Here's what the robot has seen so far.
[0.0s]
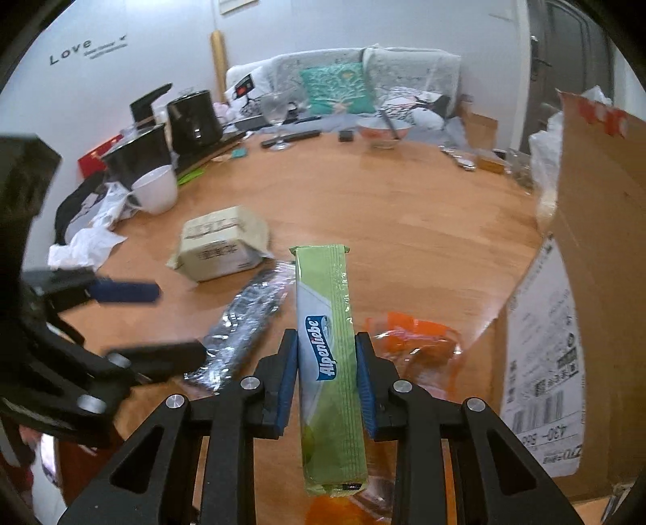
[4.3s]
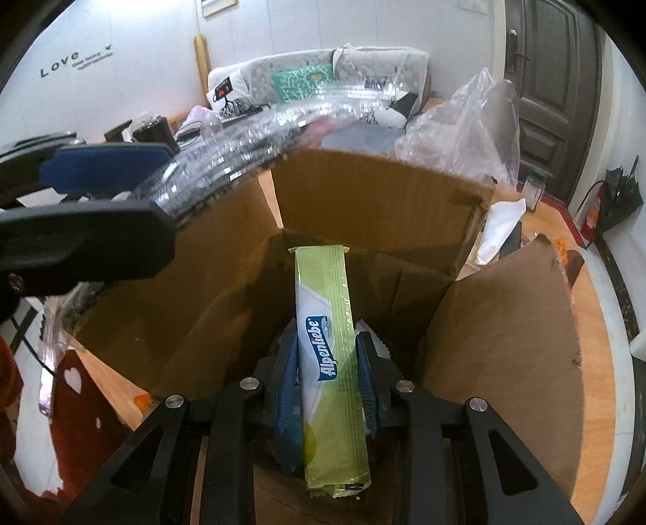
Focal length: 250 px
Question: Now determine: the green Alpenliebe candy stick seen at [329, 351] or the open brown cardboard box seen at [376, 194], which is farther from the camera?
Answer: open brown cardboard box

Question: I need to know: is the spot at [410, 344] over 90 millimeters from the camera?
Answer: Yes

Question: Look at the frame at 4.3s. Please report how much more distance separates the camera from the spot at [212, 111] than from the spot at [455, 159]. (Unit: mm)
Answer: 1255

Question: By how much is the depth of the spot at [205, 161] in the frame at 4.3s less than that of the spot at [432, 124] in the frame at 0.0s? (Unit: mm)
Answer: 953

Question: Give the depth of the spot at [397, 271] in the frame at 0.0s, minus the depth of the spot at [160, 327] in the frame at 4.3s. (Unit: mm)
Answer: 114

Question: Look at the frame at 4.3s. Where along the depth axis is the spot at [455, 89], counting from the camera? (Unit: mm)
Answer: 1080

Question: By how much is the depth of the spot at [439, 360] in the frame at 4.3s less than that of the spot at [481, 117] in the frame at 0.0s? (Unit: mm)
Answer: 542

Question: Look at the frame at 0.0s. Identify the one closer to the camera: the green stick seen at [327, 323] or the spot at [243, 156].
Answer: green stick seen at [327, 323]

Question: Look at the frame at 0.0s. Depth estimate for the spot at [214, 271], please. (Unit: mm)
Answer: 227

